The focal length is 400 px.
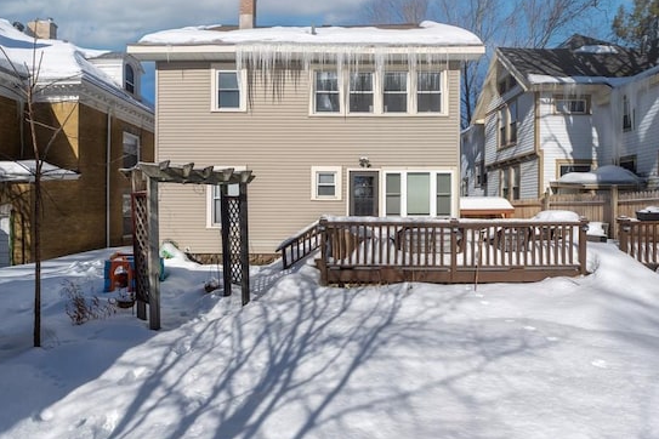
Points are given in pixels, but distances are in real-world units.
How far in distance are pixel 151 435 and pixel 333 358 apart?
2048mm

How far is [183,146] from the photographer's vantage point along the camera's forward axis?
37.7ft

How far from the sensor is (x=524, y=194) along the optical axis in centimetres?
1864

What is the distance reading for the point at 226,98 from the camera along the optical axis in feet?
37.7

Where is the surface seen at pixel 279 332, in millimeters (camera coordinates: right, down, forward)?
(-684, 1557, 5599)

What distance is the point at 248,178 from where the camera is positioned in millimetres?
7198

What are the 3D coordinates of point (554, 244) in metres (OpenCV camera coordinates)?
(4.37, 0.48, 7.85)

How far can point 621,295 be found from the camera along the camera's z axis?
6878mm

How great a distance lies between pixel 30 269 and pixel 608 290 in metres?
13.2

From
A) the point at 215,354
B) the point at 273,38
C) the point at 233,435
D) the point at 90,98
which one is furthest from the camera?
the point at 90,98

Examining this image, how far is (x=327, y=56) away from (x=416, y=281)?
698cm

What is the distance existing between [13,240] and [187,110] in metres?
6.74

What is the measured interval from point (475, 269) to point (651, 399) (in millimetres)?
4157

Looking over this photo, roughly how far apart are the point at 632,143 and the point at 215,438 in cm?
1934

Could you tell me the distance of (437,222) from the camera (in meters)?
7.77

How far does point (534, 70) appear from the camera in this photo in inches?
701

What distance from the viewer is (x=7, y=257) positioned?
12387mm

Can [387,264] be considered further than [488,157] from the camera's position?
No

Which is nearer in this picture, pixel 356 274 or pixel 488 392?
pixel 488 392

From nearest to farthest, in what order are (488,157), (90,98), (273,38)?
1. (273,38)
2. (90,98)
3. (488,157)

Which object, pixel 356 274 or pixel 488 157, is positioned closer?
pixel 356 274

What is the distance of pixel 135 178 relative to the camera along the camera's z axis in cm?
645

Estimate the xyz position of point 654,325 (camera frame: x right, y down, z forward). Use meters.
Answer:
(4.56, 1.48, 5.69)
